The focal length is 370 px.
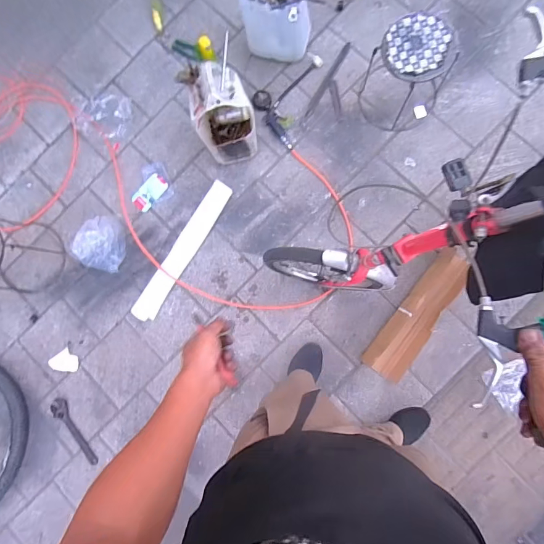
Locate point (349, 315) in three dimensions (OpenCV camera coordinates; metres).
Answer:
(0.282, 0.159, 1.356)

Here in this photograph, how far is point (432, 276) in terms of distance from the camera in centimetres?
124.3

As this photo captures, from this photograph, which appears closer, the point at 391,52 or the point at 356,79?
the point at 391,52

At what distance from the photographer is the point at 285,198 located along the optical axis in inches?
55.63

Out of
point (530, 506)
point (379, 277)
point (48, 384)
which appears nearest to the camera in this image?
point (379, 277)

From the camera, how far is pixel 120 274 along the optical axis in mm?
1467

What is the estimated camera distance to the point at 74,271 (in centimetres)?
147.0

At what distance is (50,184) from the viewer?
1.533 meters

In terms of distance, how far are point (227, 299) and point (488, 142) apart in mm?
1108

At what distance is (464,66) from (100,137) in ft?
4.637

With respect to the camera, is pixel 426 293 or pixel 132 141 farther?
pixel 132 141

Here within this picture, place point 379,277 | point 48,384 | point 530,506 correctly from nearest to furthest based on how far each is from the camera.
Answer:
point 379,277 → point 530,506 → point 48,384

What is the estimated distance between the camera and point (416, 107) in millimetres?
1365

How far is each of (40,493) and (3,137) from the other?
142.8 cm

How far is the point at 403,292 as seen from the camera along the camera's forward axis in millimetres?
1319

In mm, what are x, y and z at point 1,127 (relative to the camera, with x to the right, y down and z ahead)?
(-1135, -607, 1561)

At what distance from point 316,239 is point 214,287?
16.75 inches

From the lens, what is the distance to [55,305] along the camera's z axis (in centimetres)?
146.5

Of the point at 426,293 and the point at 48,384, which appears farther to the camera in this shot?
the point at 48,384

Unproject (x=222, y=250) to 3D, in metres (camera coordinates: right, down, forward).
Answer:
(-0.190, -0.082, 1.426)

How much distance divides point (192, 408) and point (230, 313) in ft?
2.902

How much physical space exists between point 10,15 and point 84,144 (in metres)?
0.639

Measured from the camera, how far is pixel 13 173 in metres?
1.543
